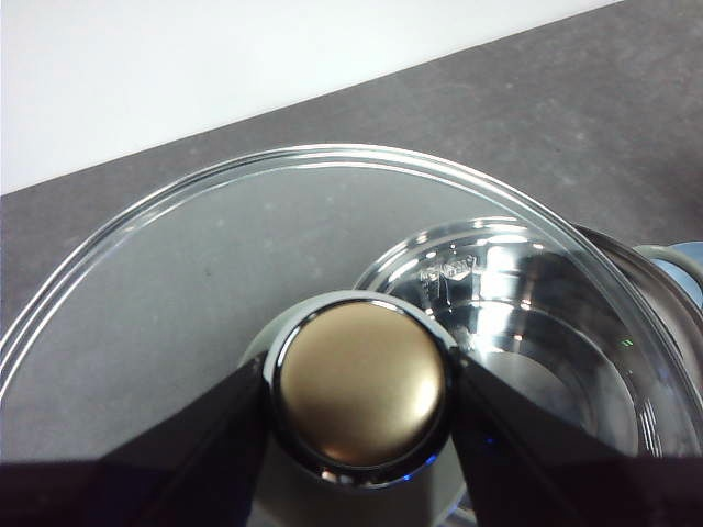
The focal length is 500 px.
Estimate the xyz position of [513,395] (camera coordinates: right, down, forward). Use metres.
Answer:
(0.031, 0.027, 0.101)

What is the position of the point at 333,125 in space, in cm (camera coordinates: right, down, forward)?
(-3.9, -20.6, 74.3)

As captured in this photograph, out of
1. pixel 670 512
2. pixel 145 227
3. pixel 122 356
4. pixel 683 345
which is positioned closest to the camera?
pixel 670 512

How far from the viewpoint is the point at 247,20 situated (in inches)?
26.41

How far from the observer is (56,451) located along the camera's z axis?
46.1 centimetres

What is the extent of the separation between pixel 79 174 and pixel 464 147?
560mm

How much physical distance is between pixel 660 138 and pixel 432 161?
573mm

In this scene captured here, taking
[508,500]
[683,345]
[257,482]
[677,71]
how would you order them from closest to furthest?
[508,500]
[257,482]
[683,345]
[677,71]

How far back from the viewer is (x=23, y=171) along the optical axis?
706 millimetres

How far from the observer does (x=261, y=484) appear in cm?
11.6

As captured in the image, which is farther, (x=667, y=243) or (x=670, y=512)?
(x=667, y=243)

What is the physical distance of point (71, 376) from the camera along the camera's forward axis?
1.676 ft

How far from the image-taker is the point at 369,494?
4.43 inches

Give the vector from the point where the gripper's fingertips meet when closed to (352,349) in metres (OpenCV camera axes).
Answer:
(-0.003, -0.011, -0.014)

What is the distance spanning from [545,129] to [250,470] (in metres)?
0.670

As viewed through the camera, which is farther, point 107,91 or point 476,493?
point 107,91

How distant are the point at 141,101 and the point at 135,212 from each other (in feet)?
1.969

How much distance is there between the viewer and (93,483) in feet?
0.183

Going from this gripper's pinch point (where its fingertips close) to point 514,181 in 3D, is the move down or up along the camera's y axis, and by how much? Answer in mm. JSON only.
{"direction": "up", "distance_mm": 132}

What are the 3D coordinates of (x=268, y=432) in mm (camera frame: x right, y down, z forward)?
(-21, 39, 117)

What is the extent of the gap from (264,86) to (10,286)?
429mm

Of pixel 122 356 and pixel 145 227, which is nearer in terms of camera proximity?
pixel 145 227

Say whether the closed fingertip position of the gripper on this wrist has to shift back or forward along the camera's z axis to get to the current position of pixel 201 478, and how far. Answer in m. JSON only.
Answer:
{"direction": "back", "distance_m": 0.040}

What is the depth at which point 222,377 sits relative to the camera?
0.482m

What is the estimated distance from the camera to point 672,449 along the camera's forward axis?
168 mm

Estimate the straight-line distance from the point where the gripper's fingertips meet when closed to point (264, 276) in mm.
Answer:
363

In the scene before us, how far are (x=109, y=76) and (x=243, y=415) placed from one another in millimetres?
692
